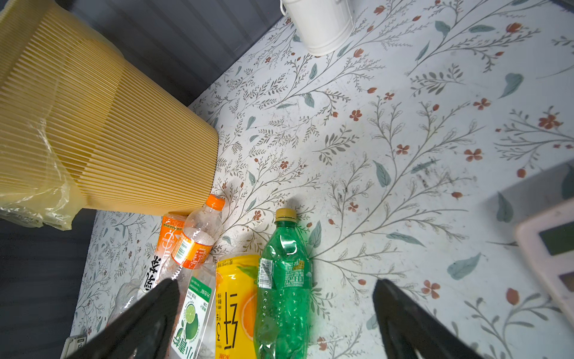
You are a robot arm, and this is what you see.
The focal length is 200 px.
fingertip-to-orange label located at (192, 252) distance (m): 0.27
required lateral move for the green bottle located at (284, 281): right
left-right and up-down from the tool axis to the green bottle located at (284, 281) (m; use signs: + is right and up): [0.01, -0.13]
